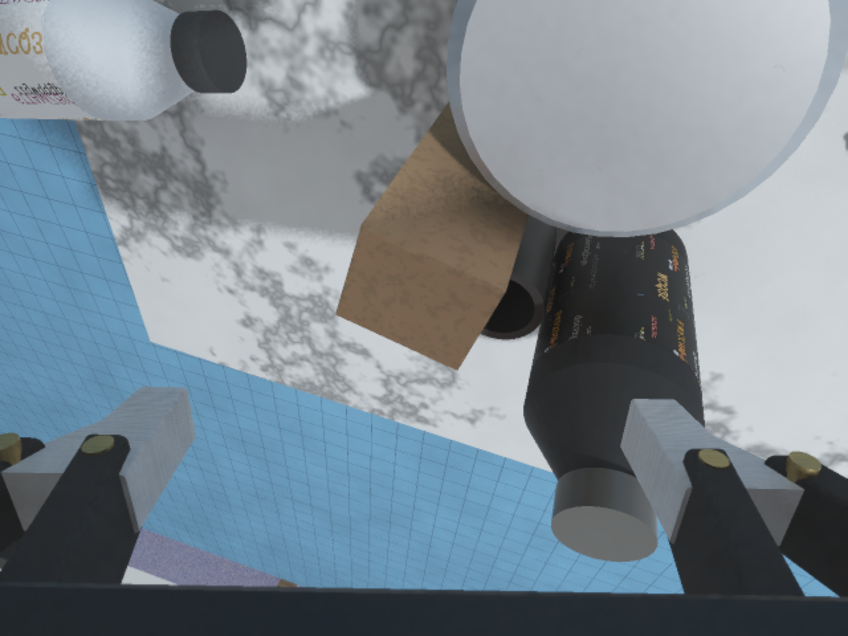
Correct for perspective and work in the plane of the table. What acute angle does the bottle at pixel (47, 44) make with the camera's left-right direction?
6 degrees
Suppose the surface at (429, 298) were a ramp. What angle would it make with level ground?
0 degrees
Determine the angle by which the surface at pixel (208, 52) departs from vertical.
0 degrees
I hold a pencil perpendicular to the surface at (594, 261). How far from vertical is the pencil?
90 degrees
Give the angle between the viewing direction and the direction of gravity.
45 degrees
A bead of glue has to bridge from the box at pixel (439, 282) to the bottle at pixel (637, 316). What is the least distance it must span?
0.04 m
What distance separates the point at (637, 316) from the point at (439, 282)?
0.09 m
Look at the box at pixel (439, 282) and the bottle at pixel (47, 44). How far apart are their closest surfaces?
0.09 m
